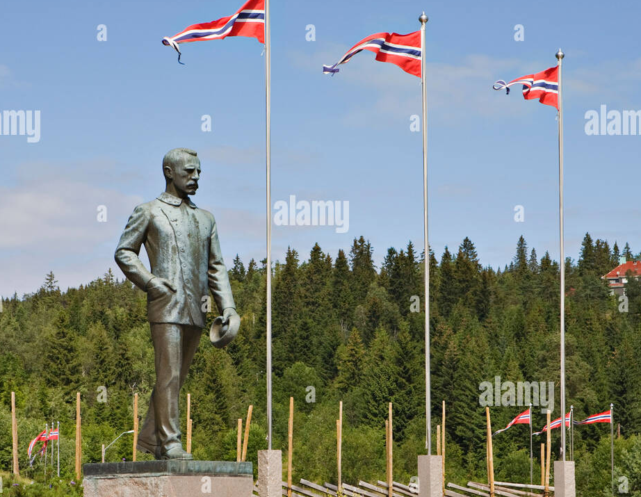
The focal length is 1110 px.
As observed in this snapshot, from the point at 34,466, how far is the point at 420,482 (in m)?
54.3

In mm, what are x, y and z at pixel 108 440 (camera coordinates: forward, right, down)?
(70224, -13451, 12149)

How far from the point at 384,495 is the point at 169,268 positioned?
22987 mm

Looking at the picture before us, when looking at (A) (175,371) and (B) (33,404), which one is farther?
(B) (33,404)

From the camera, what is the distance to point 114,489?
10.7 meters

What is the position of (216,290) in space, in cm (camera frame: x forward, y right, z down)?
(1173, -110, 45)

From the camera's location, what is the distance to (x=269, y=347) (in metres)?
15.4

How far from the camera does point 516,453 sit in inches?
3153

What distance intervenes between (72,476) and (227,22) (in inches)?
519

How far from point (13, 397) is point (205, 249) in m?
17.8

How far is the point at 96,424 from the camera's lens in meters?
76.5

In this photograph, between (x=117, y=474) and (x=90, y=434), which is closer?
(x=117, y=474)

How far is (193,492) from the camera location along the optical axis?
10580 mm

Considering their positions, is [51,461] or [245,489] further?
[51,461]

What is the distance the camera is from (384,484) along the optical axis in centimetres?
3092

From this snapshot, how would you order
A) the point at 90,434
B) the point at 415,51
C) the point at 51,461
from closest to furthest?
the point at 415,51 → the point at 51,461 → the point at 90,434

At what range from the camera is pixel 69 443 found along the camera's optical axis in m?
71.4

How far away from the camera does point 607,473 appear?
226 feet

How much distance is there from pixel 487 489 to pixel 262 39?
1623cm

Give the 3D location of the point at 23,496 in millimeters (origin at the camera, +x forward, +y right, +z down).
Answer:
(17141, -4597, 3838)

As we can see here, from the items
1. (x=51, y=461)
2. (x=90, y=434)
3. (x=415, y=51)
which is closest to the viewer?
(x=415, y=51)

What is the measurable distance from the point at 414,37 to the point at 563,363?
6.52 m

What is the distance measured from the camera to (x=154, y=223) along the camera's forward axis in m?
11.4
